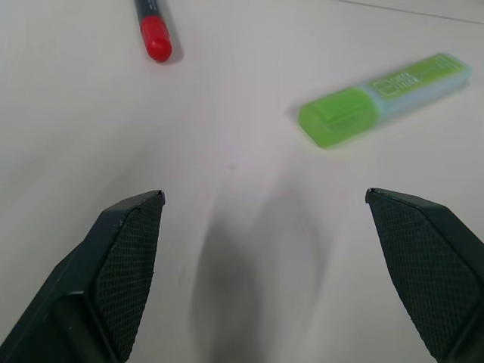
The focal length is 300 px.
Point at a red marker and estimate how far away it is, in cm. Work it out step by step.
Location: (155, 34)
Opposite edges: (141, 33), (166, 25)
Span in the image = sqrt((166 - 141)**2 + (33 - 25)**2) = 26 px
Real span ~ 1.8 cm
Depth = focal length * real span / span in the image = 300 * 1.8 / 26 = 20.8 cm
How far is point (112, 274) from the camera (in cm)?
6.2
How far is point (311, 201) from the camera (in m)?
0.15
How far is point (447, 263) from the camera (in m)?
0.06
